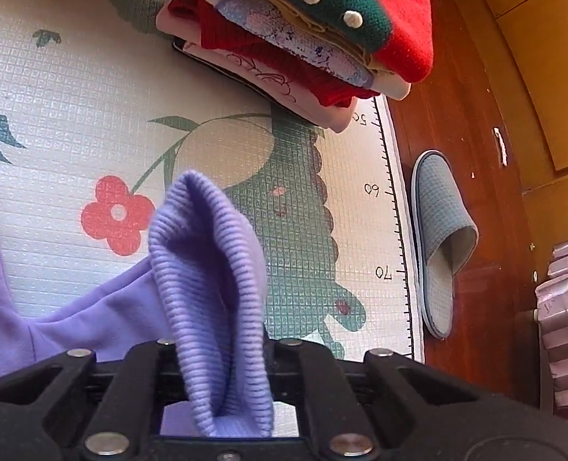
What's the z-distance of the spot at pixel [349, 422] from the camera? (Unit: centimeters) 6.7 cm
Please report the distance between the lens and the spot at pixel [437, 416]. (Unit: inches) 2.7 in
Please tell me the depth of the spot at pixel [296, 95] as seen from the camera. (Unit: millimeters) 364 mm
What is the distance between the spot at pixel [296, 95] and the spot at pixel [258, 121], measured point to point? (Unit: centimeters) 5.2 cm
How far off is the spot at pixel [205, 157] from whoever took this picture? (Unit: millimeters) 346 mm
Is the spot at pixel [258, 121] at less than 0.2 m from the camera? no
